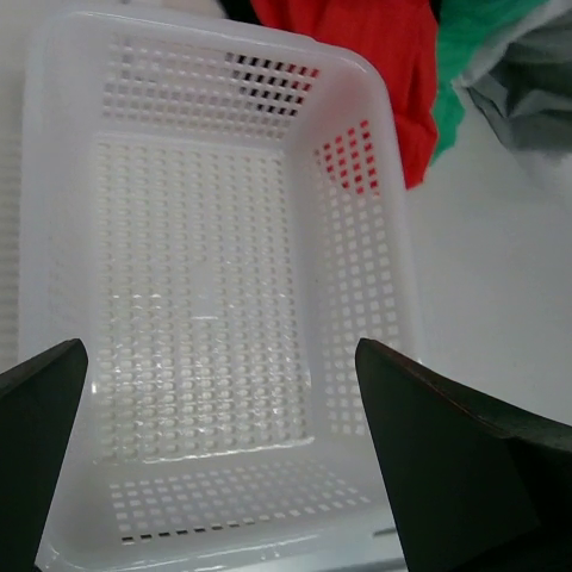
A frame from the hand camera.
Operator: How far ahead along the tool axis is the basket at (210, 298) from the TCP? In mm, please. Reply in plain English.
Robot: The axial distance from the jaws to the basket at (210, 298) is 164 millimeters.
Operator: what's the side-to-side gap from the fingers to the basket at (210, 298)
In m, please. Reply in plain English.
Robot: The side offset from the fingertips to the basket at (210, 298) works out to 0.011 meters left.
